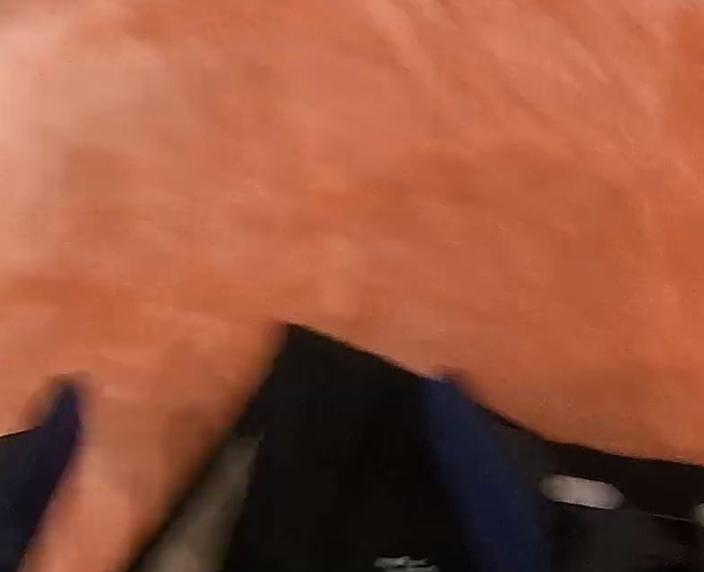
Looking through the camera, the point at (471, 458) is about 4.0 in away.
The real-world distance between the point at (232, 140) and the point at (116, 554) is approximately 5.2 in.
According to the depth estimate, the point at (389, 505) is 5.1 in from the camera.
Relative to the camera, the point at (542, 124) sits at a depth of 7.3 in.
